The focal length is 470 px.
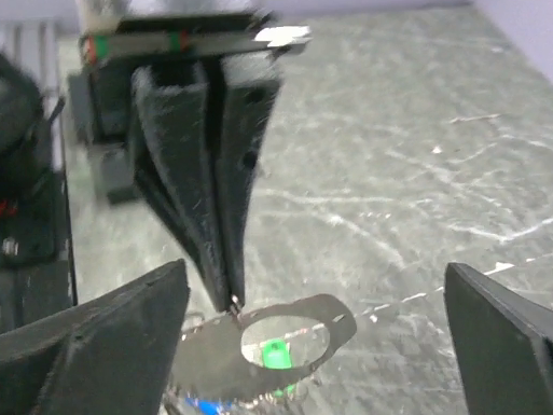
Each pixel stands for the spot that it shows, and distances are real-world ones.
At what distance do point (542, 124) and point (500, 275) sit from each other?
287 millimetres

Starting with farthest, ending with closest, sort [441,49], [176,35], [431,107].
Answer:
1. [441,49]
2. [431,107]
3. [176,35]

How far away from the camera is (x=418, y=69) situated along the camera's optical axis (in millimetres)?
693

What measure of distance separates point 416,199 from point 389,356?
0.643 feet

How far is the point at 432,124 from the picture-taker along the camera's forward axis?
61.8 centimetres

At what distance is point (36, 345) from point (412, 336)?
39.6cm

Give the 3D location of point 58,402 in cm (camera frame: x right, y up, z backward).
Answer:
(-3.7, -3.3, -8.3)

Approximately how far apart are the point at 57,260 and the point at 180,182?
32.9 cm

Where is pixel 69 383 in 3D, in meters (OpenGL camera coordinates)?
(-0.036, -0.031, -0.087)

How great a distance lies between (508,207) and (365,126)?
0.207m

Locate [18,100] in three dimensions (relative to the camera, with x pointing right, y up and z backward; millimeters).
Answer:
(-214, 90, -422)

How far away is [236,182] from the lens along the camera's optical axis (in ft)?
0.655

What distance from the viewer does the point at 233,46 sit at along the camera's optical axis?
167mm

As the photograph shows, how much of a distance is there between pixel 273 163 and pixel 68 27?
0.379m

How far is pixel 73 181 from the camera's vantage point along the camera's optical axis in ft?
1.732

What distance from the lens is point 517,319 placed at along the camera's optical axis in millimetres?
86

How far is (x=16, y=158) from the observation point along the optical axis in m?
0.459

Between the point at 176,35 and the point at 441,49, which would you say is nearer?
the point at 176,35

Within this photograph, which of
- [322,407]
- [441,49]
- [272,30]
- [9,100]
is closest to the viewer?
[272,30]

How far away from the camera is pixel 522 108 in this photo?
0.652 metres

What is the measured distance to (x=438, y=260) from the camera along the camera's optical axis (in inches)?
19.07

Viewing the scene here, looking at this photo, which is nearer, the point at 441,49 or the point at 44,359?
the point at 44,359

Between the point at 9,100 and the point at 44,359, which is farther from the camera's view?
the point at 9,100
